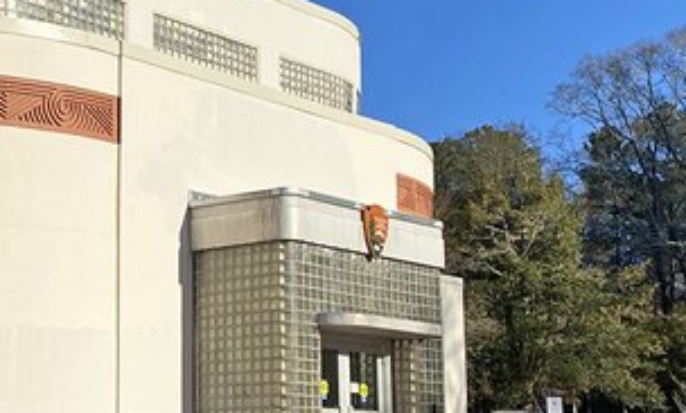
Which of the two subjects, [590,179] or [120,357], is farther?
[590,179]

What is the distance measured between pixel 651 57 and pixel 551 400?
153ft

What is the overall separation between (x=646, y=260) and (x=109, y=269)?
158 ft

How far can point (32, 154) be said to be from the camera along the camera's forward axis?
15781mm

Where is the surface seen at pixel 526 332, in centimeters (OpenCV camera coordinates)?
(508, 354, 3496)

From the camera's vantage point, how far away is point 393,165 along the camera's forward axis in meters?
21.8

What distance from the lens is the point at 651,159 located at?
205ft

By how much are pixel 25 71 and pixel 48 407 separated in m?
4.46

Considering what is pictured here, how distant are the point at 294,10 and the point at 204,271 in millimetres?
7196

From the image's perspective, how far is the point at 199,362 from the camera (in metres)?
16.9

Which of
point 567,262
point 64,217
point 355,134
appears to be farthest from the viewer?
point 567,262

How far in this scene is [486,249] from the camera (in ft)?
118

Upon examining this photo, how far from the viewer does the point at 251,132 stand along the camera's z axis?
18.8 m

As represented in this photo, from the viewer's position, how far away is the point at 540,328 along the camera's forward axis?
34.8 metres

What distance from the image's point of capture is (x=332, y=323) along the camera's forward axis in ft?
54.7

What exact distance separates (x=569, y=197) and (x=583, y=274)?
886 inches

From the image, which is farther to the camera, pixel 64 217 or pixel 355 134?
pixel 355 134

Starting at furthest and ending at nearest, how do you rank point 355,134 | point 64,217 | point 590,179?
point 590,179
point 355,134
point 64,217

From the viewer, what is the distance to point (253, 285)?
1664 centimetres

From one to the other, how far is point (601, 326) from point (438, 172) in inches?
744

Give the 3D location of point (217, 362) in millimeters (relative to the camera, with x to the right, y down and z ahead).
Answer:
(-1724, 2148, 16731)

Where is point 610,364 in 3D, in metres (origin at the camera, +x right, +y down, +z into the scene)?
(7.26, 4.35, 34.58)

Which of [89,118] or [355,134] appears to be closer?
[89,118]
